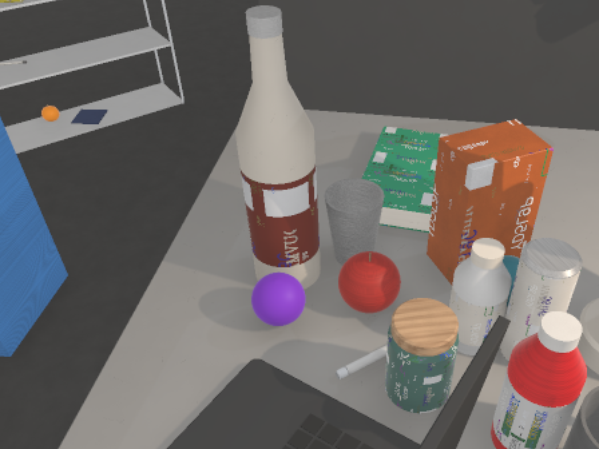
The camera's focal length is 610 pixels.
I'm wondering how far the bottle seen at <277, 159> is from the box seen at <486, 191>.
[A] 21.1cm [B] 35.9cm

[A] 21.1cm

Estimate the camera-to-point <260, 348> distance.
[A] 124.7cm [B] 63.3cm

[B] 63.3cm

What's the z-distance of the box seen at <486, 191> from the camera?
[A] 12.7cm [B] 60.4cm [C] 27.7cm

[B] 60.4cm

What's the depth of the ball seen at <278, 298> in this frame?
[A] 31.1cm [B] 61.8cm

[B] 61.8cm

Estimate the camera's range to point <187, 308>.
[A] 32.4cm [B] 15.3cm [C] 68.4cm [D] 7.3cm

[C] 68.4cm

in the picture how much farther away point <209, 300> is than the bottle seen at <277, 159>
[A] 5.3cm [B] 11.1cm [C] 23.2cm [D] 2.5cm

[B] 11.1cm

